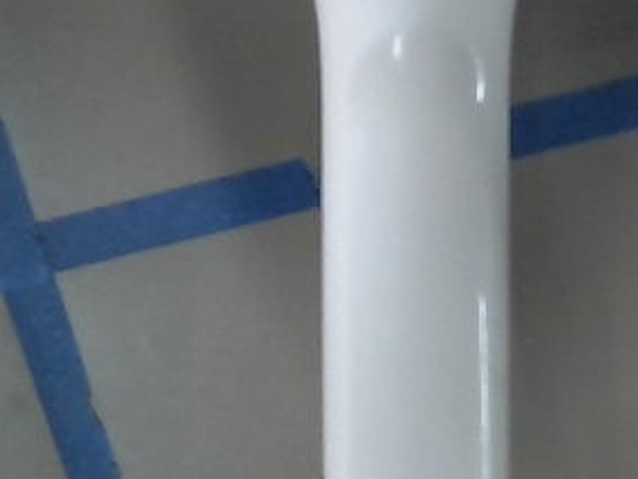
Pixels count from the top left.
The z-distance from the camera to the surface at [530, 110] is 19.5 centimeters.
The distance of the surface at [493, 191] from the surface at [530, 110] is about 7.5 centimeters.
The surface at [314, 321] appears at a camera distance of 20.2 centimeters.
Comparing the surface at [110, 259] and the surface at [493, 191], the smaller distance from the camera belongs to the surface at [493, 191].
The distance from the camera to the surface at [468, 273] is 12.3 centimeters.
Between the surface at [468, 273] and the surface at [78, 30], the distance is 9.2 centimeters.
From the lens, the surface at [78, 30] is about 18.1 centimeters away.
